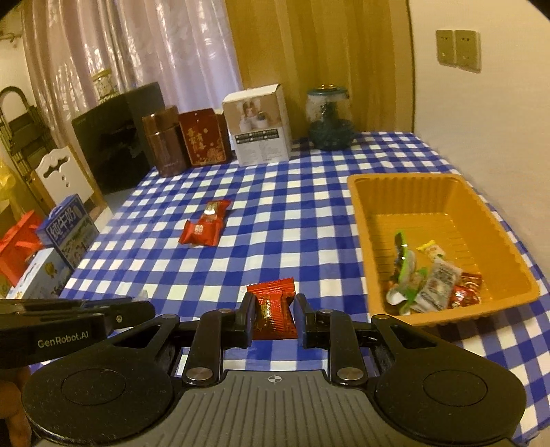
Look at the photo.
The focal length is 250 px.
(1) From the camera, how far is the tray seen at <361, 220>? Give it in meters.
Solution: 0.308 m
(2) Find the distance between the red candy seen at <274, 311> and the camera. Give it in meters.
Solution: 0.133 m
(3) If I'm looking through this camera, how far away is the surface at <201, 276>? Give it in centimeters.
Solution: 37.6 cm
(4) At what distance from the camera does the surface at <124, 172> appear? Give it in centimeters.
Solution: 88.7 cm
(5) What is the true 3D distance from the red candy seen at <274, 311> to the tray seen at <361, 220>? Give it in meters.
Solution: 0.215 m
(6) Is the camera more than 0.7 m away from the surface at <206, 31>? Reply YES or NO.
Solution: YES
